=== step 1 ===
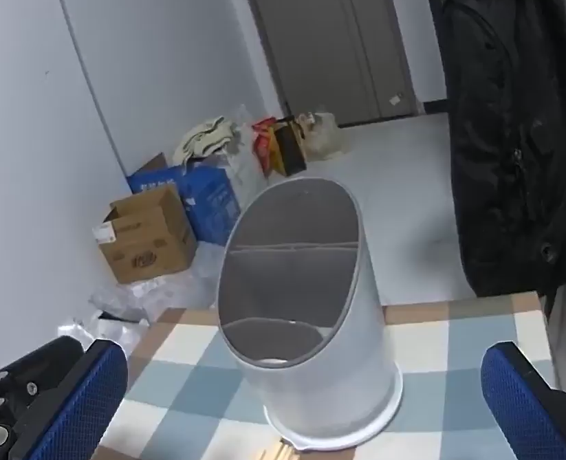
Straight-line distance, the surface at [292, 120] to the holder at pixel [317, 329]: 194 centimeters.
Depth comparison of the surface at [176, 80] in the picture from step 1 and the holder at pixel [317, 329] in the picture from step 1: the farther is the surface at [176, 80] in the picture from step 1.
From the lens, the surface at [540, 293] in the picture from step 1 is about 46 centimeters away.
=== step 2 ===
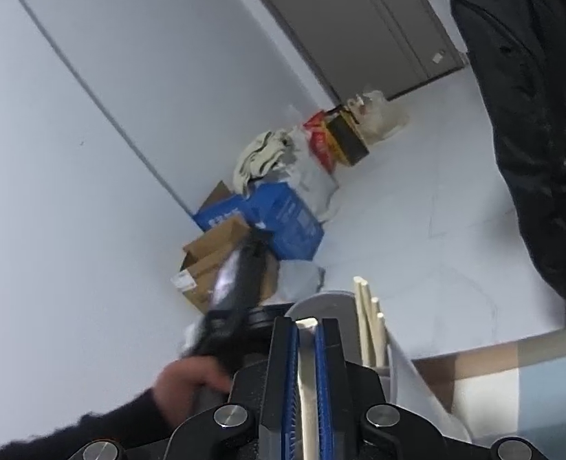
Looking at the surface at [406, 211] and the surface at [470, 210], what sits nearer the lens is the surface at [470, 210].
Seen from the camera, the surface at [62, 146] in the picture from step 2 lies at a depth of 118 centimeters.
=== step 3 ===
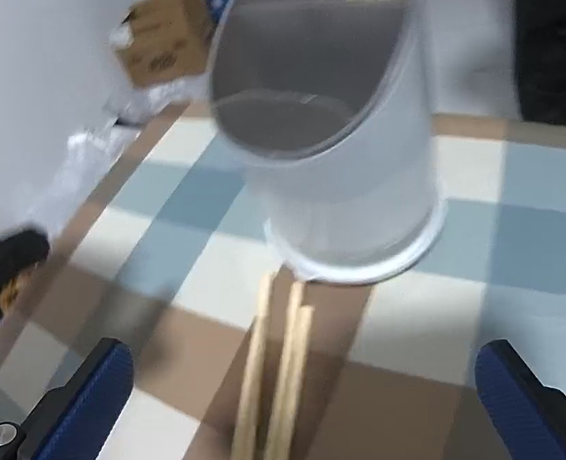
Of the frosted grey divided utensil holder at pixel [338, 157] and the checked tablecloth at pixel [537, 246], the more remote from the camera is the checked tablecloth.
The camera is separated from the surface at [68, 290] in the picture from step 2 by 107 centimeters.
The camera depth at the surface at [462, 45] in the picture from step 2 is 207 centimeters.
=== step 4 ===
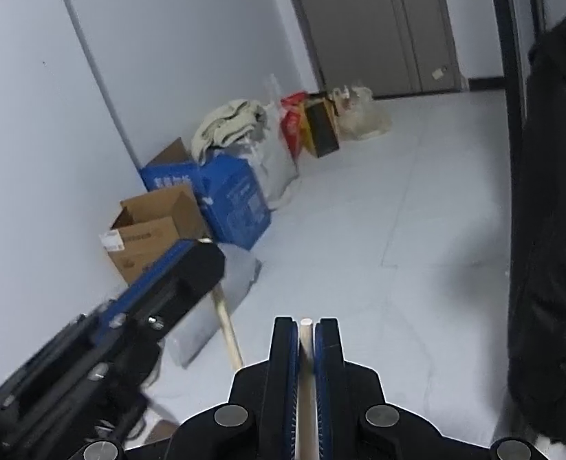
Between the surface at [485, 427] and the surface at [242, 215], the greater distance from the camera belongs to the surface at [242, 215].
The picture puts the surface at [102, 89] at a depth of 119 centimeters.
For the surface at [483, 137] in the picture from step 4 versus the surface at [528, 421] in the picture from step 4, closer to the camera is the surface at [528, 421] in the picture from step 4.
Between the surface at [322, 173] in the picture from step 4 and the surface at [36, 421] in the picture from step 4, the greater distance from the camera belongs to the surface at [322, 173] in the picture from step 4.
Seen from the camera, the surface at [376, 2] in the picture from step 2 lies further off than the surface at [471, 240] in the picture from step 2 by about 99 centimeters.
